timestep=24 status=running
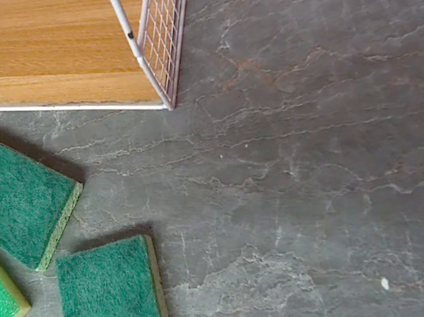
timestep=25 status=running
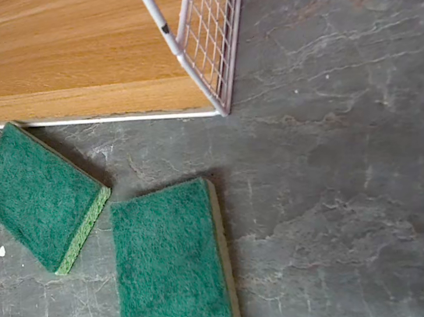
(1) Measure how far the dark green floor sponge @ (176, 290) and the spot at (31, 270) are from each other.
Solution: 0.13 metres
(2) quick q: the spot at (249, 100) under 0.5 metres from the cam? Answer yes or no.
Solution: yes
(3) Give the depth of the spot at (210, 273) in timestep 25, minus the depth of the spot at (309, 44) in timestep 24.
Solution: -0.07 metres
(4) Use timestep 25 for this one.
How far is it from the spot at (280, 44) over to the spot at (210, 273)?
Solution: 0.15 metres
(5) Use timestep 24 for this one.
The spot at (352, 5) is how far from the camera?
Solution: 0.30 metres
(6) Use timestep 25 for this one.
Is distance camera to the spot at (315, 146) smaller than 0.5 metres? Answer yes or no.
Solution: yes
